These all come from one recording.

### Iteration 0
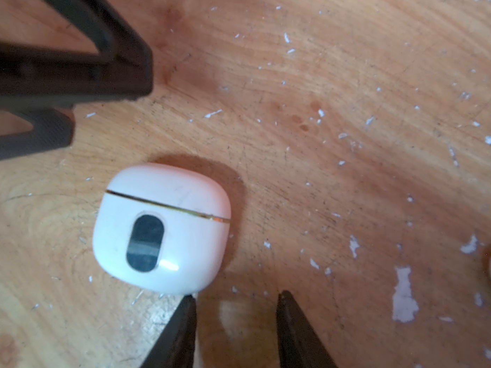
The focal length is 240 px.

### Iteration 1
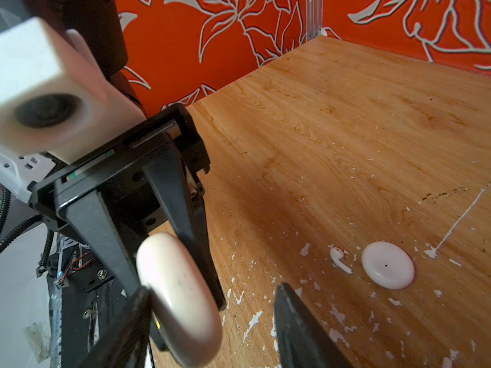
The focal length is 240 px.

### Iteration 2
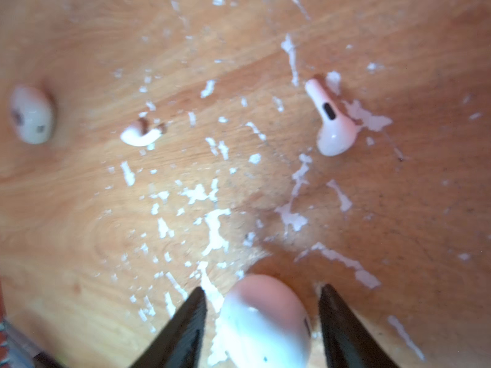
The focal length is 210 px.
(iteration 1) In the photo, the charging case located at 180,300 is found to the left of the gripper.
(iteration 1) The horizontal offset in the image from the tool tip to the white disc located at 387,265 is 20 cm to the right.
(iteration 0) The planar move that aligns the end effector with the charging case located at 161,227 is 3 cm to the left and 3 cm up.
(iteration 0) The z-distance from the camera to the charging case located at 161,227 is 9 cm.
